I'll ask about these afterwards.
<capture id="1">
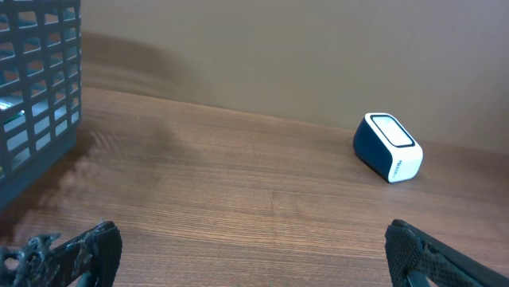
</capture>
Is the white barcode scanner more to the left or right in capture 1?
Right
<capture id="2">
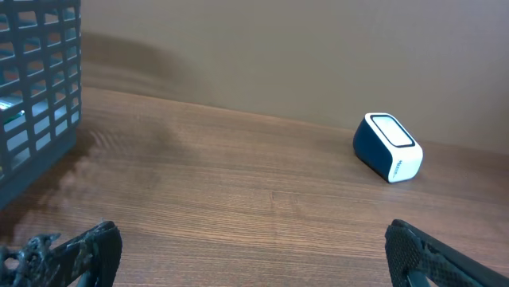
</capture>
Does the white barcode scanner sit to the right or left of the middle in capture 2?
Right
